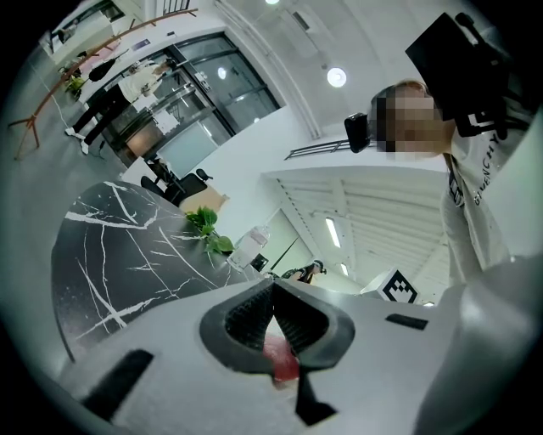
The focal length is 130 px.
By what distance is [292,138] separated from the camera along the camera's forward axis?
3602 millimetres

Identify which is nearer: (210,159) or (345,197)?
(345,197)

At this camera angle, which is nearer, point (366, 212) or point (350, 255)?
point (366, 212)

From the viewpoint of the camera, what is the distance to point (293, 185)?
3374 mm

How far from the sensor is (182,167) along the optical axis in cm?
248.7

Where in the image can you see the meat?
[282,358]

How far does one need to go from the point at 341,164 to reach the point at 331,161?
0.24m

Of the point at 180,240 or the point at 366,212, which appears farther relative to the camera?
the point at 366,212

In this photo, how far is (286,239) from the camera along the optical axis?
4726 millimetres

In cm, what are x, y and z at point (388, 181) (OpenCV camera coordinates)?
(176.4, -54.2, 151.9)

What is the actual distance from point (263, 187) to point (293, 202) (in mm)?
1125

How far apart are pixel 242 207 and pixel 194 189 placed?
1.62 metres

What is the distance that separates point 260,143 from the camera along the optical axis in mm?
3144

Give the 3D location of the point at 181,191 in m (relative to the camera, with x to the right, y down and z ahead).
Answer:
(-1.152, -0.322, 1.409)

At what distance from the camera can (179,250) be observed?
0.22 m

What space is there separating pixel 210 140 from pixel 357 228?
13.561 feet

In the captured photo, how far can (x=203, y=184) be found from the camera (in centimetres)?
176.6

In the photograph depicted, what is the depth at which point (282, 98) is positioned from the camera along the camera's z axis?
3151 mm
